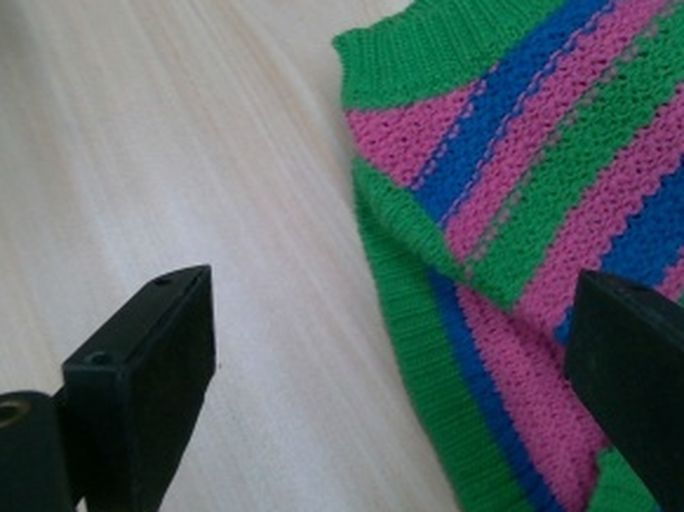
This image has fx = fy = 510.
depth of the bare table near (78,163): 19 centimetres
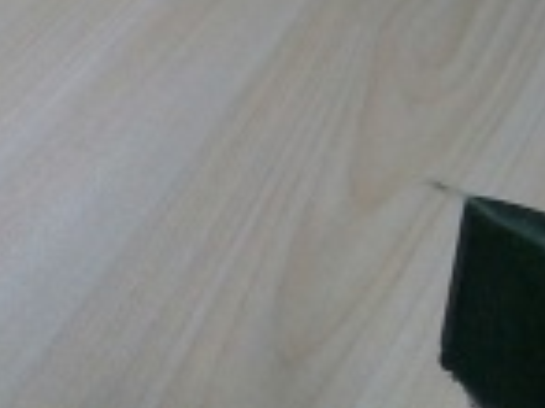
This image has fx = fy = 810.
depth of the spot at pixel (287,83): 20 centimetres
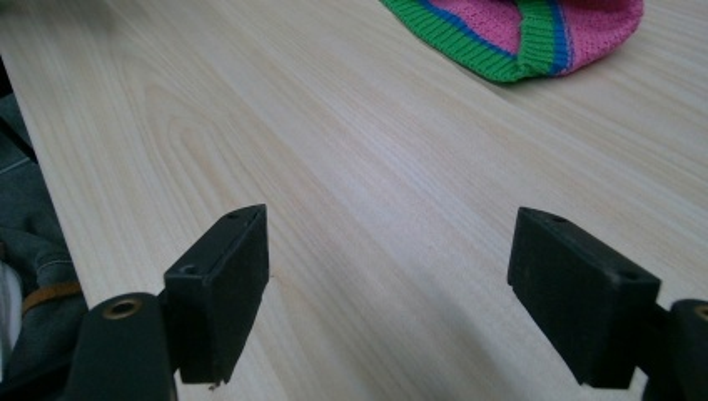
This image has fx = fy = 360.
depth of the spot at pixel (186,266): 7 centimetres
